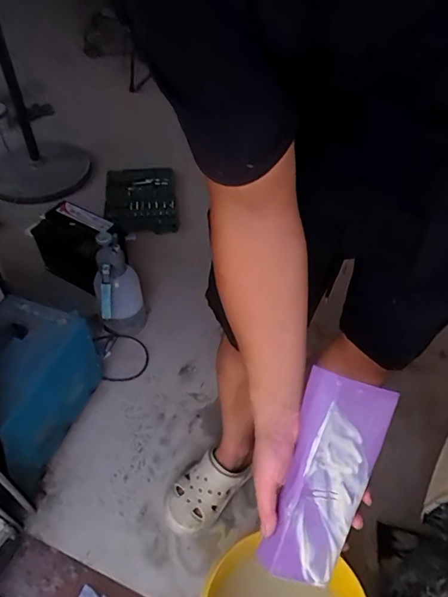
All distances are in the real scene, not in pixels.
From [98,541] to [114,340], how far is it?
50.4 cm

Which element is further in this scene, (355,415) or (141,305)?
(141,305)

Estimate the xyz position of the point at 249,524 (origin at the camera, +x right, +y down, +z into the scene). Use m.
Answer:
(0.057, 0.500, 1.002)

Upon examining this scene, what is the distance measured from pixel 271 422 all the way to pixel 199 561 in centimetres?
62.6

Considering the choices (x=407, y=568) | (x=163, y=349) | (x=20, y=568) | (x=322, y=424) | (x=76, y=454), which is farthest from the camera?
(x=163, y=349)

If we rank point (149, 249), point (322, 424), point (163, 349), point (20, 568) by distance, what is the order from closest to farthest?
point (322, 424) → point (20, 568) → point (163, 349) → point (149, 249)

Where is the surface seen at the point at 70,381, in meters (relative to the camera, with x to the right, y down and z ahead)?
(-0.344, 0.186, 1.013)

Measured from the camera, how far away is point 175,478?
1032 millimetres

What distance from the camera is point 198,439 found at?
109.6cm

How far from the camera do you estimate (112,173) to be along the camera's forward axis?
5.856 ft

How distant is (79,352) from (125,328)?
25.9cm

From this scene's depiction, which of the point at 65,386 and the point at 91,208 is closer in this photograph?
the point at 65,386

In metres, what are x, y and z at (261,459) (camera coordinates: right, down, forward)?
(0.041, 0.176, 0.494)

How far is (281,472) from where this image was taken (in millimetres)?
493

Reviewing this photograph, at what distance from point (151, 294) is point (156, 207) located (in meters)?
0.424

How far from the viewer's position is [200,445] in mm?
1085

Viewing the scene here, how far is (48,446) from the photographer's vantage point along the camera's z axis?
3.291 ft

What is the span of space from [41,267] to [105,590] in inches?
34.16

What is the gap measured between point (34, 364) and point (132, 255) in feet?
2.156

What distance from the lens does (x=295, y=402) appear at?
0.503 meters

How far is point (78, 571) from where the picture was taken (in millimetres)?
902

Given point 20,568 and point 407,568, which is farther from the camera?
point 20,568

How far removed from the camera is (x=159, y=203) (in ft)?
5.466
